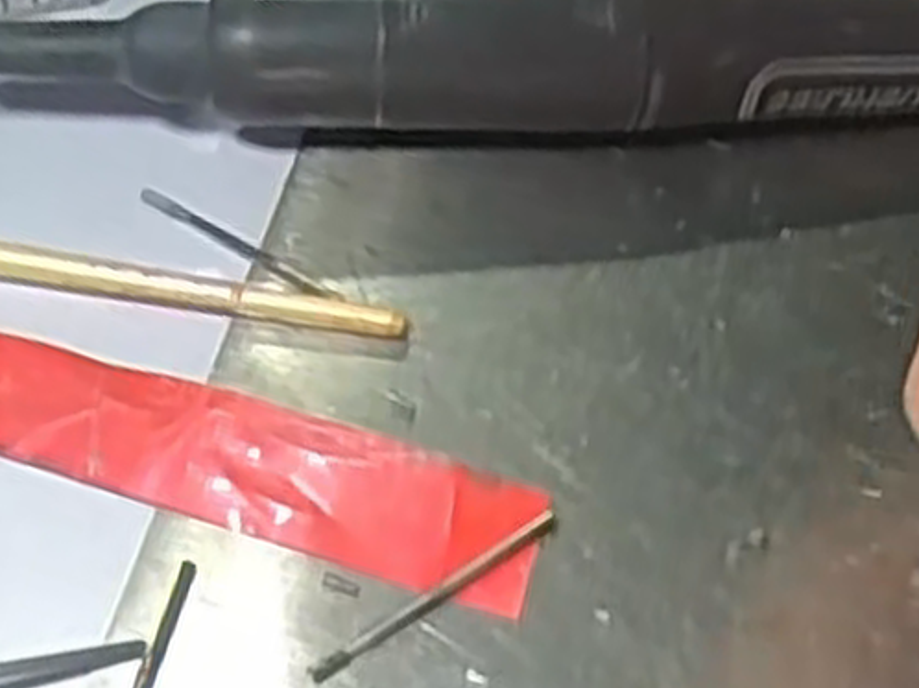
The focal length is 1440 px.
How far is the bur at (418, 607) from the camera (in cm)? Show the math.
Opposite edges: (311, 681), (557, 516)
Physical size ≈ 4.3 cm
Size in the image = √((557 - 311)² + (681 - 516)²) = 296 px
Depth = focal length · physical size / size in the image = 1440 · 4.3 / 296 = 20.9 cm
